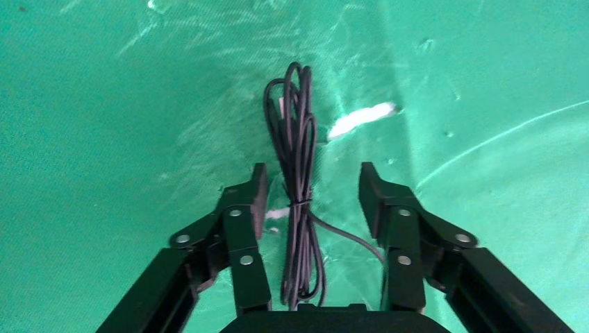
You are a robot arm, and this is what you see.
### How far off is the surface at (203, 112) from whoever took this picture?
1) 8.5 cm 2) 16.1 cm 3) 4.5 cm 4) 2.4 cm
2

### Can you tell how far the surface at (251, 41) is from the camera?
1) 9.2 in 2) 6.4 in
2

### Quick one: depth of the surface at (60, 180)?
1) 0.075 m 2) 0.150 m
2

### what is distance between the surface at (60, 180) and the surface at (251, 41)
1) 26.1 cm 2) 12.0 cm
2

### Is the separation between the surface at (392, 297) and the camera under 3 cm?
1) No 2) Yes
1

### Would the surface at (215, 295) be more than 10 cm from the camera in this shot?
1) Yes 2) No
1

